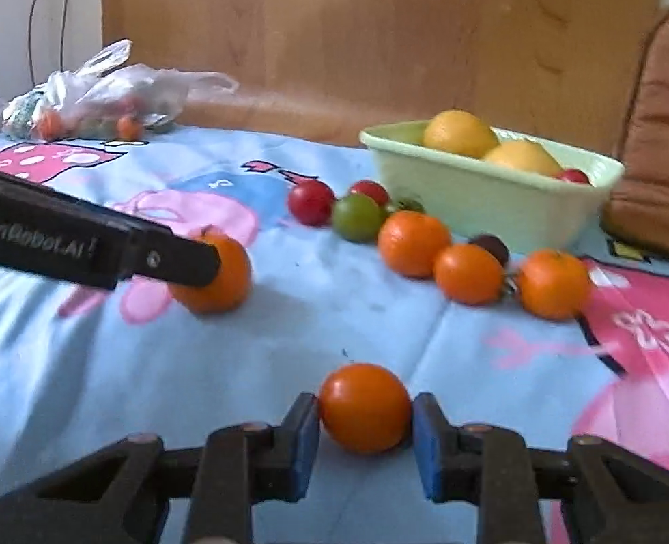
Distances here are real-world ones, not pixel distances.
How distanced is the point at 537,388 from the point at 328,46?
482mm

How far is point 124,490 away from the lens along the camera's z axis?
70mm

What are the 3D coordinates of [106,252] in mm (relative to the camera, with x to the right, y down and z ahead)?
(-67, -6, 139)

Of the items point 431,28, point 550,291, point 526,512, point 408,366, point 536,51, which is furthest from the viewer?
point 431,28

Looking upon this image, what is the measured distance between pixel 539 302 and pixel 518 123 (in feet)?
1.086

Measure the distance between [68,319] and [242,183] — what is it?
20.7cm

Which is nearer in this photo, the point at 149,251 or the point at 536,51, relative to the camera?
the point at 149,251

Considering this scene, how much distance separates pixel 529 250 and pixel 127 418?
0.802 feet

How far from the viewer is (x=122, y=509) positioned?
0.065 meters

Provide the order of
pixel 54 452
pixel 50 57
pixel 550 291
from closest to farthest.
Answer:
pixel 54 452, pixel 550 291, pixel 50 57

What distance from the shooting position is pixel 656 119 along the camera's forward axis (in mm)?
406

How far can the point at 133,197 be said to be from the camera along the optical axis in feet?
1.182

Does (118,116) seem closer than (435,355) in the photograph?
No

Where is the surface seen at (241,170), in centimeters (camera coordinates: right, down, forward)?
(-8.0, -8.6, 42.5)

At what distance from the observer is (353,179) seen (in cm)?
42.4

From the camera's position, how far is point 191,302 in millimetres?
222

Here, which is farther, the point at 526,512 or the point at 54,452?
the point at 54,452

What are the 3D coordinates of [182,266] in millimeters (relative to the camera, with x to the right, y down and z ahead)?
(-56, -2, 182)

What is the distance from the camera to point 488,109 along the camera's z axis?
0.503 meters

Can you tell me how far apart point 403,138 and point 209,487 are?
35.3cm

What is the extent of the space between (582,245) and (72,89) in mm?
570

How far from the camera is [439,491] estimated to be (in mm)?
92

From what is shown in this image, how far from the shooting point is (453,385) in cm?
19.0
